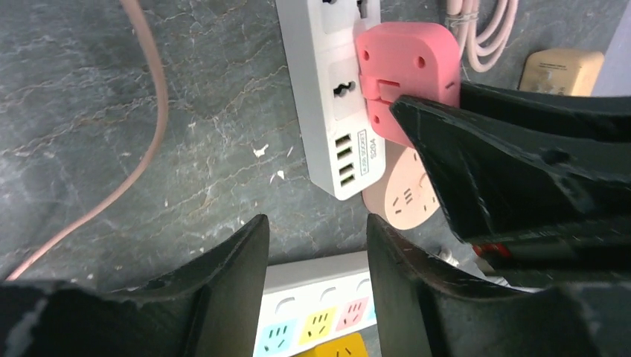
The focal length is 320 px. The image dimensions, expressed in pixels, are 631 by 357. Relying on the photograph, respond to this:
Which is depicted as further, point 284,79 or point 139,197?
point 284,79

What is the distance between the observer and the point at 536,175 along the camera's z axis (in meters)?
0.125

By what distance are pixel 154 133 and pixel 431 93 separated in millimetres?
141

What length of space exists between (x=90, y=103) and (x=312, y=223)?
0.169 metres

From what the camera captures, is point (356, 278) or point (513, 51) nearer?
point (356, 278)

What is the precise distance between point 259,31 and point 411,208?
194 millimetres

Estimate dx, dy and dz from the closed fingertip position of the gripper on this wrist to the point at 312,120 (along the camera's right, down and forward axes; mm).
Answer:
(-3, -55, 49)

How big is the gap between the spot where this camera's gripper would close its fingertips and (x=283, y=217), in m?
0.097

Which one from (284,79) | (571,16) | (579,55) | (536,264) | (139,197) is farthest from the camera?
(571,16)

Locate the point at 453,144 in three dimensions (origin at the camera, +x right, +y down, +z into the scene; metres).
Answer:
(0.062, -0.016, 0.150)

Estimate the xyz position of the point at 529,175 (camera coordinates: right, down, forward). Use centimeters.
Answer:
(8.3, -0.2, 12.7)

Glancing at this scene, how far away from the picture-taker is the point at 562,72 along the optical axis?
1.108 feet

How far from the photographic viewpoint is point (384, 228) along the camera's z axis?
0.118 meters

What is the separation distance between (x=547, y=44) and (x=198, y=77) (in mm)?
410

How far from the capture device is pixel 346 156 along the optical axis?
0.210m

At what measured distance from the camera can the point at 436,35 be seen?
141mm

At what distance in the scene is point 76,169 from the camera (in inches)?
5.99

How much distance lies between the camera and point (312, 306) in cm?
25.8

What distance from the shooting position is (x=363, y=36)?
170 mm

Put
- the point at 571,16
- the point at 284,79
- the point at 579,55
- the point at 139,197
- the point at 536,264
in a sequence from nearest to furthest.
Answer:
the point at 536,264 → the point at 139,197 → the point at 284,79 → the point at 579,55 → the point at 571,16

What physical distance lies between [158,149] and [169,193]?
0.027 meters

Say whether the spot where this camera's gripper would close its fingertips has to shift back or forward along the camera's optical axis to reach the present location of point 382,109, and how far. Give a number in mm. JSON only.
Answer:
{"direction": "forward", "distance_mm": 39}

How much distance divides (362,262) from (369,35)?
7.75 inches

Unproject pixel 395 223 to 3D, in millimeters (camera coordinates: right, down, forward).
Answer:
(66, 39, 284)

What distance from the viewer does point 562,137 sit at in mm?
119

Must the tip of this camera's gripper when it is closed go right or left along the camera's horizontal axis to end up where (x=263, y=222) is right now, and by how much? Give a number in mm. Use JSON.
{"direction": "left", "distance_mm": 21}

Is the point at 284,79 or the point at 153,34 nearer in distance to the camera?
the point at 153,34
